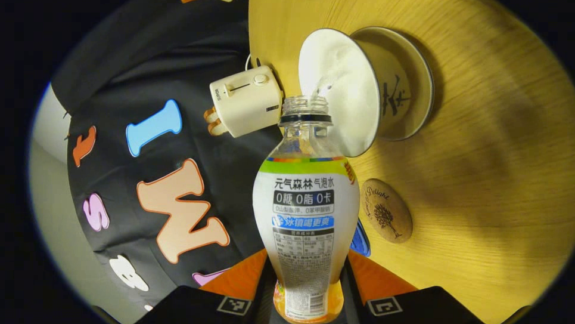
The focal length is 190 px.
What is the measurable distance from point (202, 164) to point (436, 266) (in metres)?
0.705

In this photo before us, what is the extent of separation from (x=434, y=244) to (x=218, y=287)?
18.7cm

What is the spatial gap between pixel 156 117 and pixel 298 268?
0.890m

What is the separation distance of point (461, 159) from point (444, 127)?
2.6 centimetres

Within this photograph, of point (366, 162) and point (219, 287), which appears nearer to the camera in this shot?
point (219, 287)

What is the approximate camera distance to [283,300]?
10.5 cm

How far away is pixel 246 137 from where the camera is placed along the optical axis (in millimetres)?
683

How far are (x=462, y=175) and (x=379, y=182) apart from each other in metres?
0.100

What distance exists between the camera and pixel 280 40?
308mm

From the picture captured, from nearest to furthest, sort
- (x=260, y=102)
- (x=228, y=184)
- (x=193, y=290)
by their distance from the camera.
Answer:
(x=193, y=290) < (x=260, y=102) < (x=228, y=184)

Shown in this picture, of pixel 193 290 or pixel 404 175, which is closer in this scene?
pixel 193 290

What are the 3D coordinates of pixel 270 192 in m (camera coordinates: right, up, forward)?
(-0.008, -0.016, 0.090)

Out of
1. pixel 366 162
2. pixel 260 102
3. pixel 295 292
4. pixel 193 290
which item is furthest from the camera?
pixel 260 102

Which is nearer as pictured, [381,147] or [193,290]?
[193,290]

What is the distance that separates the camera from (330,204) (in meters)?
0.085

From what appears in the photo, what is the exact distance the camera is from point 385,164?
0.171m

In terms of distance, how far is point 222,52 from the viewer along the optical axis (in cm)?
77.9

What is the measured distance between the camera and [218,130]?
1.628ft

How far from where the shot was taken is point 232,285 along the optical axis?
81mm

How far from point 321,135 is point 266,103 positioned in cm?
33.4

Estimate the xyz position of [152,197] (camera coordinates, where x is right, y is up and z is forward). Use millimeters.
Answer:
(-530, -141, 592)

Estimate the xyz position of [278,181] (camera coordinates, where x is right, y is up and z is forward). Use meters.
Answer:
(-0.004, -0.010, 0.090)

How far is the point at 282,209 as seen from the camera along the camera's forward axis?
0.087 metres
